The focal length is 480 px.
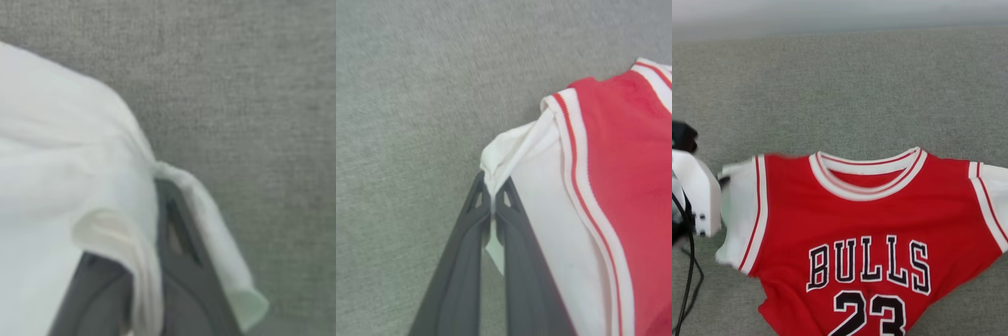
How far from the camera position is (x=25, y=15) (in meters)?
0.157

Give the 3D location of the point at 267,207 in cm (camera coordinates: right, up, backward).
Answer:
(2.9, -1.1, -13.8)

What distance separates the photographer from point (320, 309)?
0.436 ft

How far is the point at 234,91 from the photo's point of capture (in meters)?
0.145

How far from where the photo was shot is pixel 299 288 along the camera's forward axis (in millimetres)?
134

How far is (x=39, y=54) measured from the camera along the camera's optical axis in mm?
153

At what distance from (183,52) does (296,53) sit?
3.4 centimetres

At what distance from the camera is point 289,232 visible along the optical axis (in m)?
0.136

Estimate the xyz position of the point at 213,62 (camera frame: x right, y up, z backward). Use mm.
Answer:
(14, 33, -147)

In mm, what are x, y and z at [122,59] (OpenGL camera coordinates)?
(-15, 35, -150)

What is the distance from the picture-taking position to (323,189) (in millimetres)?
138

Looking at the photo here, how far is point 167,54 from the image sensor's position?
0.149 meters

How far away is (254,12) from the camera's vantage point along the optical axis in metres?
0.149
